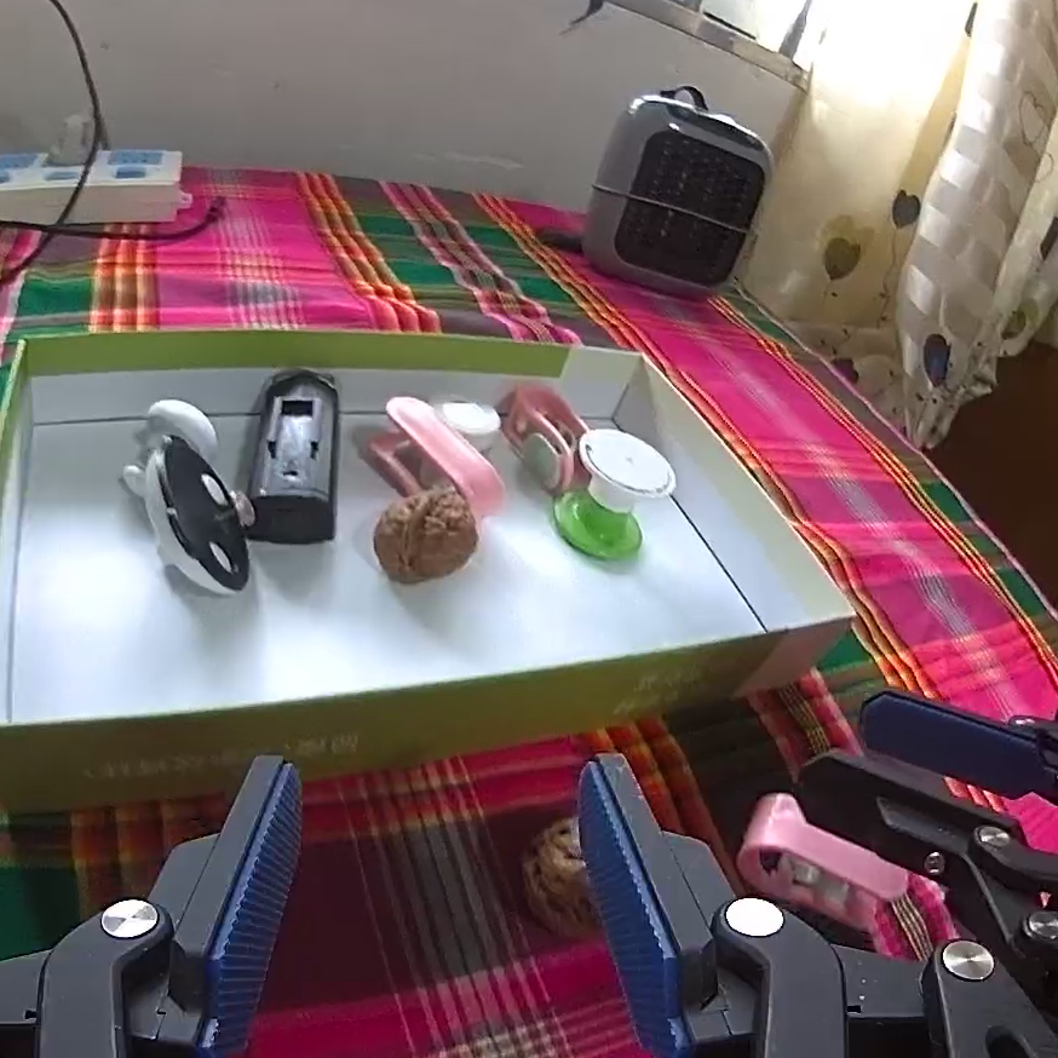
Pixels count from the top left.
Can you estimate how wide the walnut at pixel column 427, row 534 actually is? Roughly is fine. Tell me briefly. Maybe 0.03m.
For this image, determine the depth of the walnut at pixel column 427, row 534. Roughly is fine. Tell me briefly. That's 0.21m.
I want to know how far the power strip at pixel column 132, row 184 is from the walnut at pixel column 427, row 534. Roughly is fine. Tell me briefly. roughly 0.31m
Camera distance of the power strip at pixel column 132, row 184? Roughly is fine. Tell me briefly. The depth is 0.35m.
